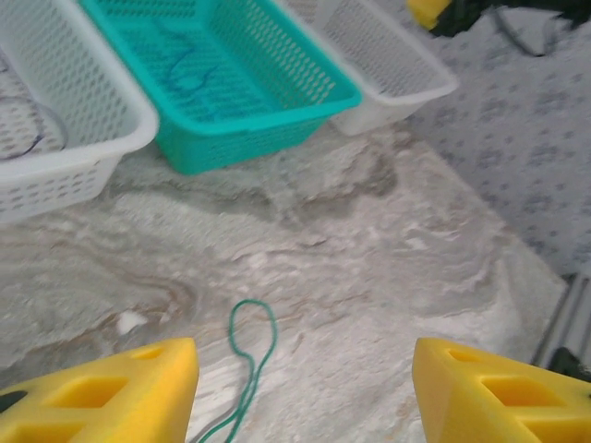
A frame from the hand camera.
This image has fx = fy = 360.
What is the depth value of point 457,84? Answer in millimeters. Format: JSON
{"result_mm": 612}
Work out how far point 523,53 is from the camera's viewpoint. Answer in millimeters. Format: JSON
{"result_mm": 583}
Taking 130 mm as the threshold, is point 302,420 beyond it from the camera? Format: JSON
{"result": true}
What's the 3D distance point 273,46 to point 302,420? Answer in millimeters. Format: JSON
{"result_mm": 471}
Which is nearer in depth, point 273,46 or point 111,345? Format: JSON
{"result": "point 111,345"}
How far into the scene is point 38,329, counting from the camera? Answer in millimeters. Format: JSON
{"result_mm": 263}
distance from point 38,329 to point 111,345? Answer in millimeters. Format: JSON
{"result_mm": 51}
